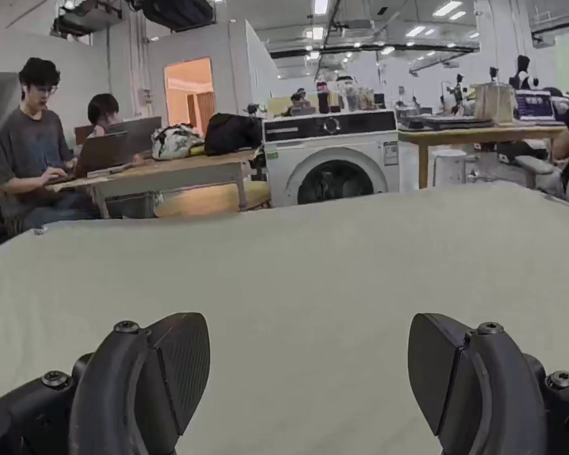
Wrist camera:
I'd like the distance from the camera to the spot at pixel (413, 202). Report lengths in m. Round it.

The camera is 0.81 meters from the spot at pixel (413, 202).

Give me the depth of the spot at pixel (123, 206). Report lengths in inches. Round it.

That's 62 inches.

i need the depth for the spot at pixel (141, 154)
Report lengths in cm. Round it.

It's about 130 centimeters away.

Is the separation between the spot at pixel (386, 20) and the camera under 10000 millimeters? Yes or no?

Yes.

